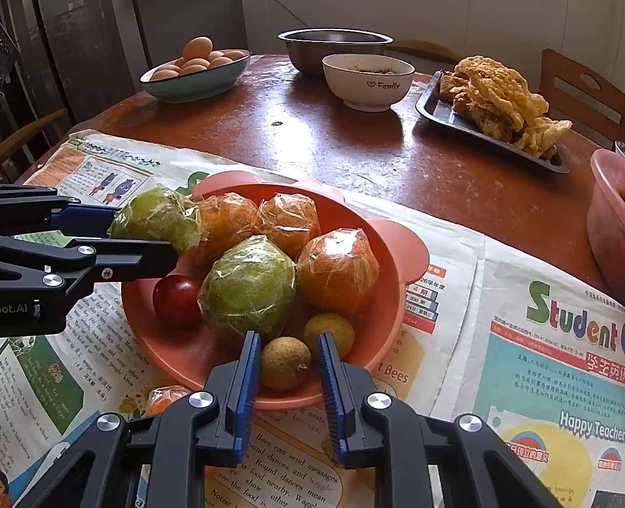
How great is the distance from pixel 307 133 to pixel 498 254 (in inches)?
8.63

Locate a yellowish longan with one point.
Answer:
(332, 326)

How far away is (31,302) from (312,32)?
60.5 centimetres

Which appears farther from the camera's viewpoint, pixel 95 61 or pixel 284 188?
pixel 95 61

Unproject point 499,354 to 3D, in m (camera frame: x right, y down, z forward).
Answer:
(0.108, 0.055, 0.145)

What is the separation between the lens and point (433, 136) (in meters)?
0.309

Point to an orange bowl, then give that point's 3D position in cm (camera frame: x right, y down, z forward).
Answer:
[397,282], at (4.2, 1.4, 14.7)

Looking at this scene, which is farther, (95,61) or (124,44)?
(95,61)

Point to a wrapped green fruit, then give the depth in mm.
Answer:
[248,285], 130 mm

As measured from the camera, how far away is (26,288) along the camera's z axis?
0.198 feet

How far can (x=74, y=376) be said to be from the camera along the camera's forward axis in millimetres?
132

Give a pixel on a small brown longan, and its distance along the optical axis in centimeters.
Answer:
(286, 363), 12.1 centimeters

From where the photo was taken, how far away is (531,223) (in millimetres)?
218

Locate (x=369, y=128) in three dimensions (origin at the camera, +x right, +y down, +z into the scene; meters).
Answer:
(0.065, -0.138, 0.315)

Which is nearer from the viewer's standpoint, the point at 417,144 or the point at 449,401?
the point at 449,401

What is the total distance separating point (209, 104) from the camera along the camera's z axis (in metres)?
0.385

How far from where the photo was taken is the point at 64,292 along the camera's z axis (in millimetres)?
73

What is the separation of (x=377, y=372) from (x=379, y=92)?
0.965 ft

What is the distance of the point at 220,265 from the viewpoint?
0.137m

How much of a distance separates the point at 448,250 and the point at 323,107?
254mm

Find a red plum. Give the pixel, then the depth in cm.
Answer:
[176,300], 14.4 cm

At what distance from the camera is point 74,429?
0.363ft
